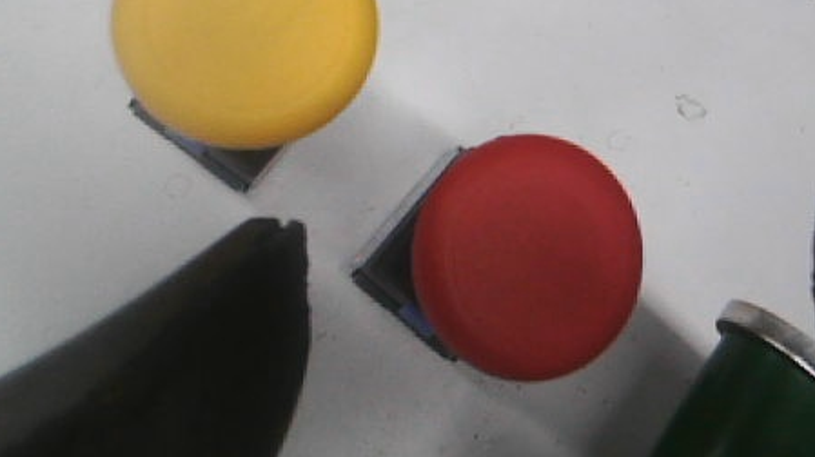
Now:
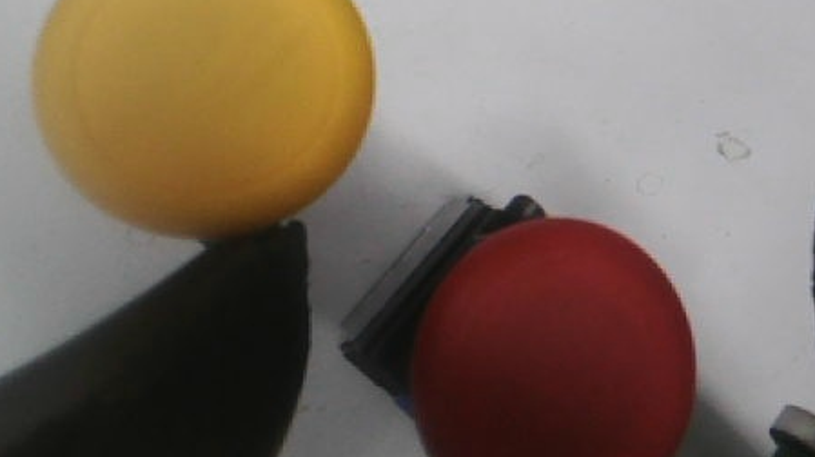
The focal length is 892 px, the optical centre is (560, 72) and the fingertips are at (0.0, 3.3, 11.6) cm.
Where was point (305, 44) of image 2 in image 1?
out of view
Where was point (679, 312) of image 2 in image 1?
[631, 214]
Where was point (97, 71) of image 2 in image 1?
[160, 14]
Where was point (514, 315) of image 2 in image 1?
[493, 206]
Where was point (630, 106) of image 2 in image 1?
[600, 73]
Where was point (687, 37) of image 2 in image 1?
[649, 13]
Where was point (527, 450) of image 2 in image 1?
[503, 311]
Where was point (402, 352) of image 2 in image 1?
[404, 265]
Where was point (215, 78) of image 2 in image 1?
[251, 22]
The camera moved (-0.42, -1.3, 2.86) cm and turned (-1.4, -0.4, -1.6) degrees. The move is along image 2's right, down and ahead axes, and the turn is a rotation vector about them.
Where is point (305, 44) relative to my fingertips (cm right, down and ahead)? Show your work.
Match in image 1: out of view, so can't triangulate
Depth by eye ≈ 11.1 cm
Right of the camera = (x - centre x) · depth / focal length = (305 - 560) · 11.1 / 892 = -3.2 cm
Down from the camera = (y - centre y) · depth / focal length = (44 - 72) · 11.1 / 892 = -0.3 cm
From the fingertips = (right, down, depth) - fingertips = (-3.2, -0.3, 11.1) - (0.0, 3.3, 11.6) = (-3.2, -3.6, -0.5) cm
Between the fingers? no
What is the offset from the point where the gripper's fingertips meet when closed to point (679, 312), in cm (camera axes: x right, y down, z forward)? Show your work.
Match in image 1: (631, 214)
Lens distortion: small
Without the rotation = (631, 214) rotated by (1.4, 0.4, 1.6) degrees = (633, 194)
Disparity in y = 194 - 312 = -118 px
Pixels from centre = 194 - 72 = 122 px
Depth = (focal length · move down - pixels from centre · move ahead) / disparity = (892 · (-1.3) - 122 · 2.86) / (-118) = (-1159.6 - 348.92) / (-118) = -1508.52 / (-118) = 12.8 cm
Right of the camera = (x - centre x) · depth / focal length = (679 - 560) · 12.8 / 892 = 1.7 cm
Down from the camera = (y - centre y) · depth / focal length = (312 - 72) · 12.8 / 892 = 3.4 cm
From the fingertips = (right, down, depth) - fingertips = (1.7, 3.4, 12.8) - (0.0, 3.3, 11.6) = (1.7, 0.1, 1.2) cm
Between the fingers? maybe
